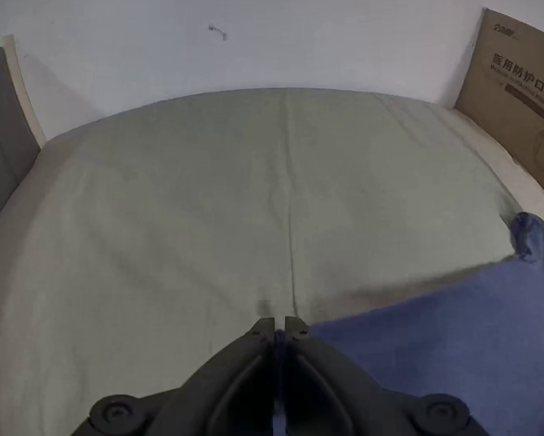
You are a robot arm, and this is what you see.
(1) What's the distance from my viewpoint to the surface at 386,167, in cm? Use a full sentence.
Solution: The range from the camera to the surface at 386,167 is 32.8 centimetres.
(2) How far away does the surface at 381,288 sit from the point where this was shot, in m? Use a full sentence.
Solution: From the lens, the surface at 381,288 is about 0.198 metres away.
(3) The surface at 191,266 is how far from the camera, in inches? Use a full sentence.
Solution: From where the picture was taken, the surface at 191,266 is about 8.3 inches away.
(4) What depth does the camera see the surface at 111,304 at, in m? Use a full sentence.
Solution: The surface at 111,304 lies at roughly 0.179 metres from the camera.
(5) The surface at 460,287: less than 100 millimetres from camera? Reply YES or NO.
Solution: NO
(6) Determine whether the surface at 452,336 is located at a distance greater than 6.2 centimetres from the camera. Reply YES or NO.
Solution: YES
